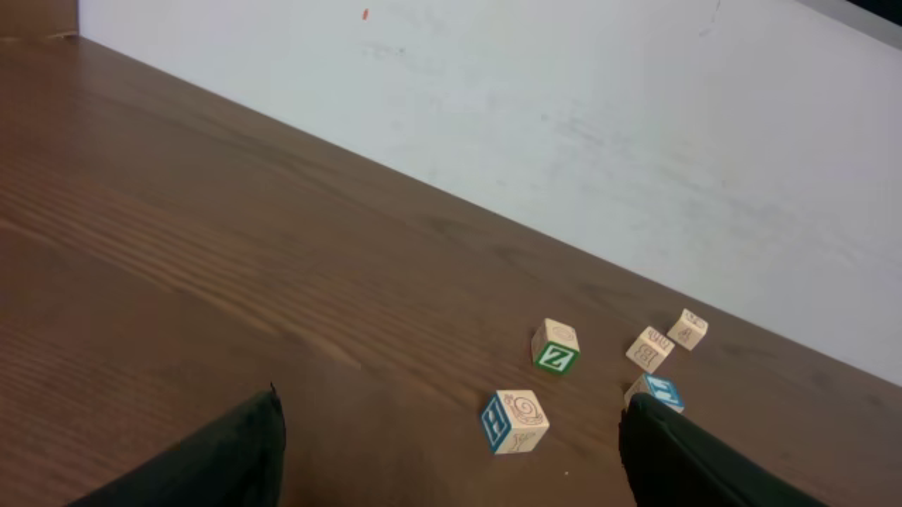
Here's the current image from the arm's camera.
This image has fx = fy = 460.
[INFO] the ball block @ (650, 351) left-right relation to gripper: right
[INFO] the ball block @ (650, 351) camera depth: 435 mm
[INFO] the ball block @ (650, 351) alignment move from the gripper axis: 186 mm right, 203 mm down
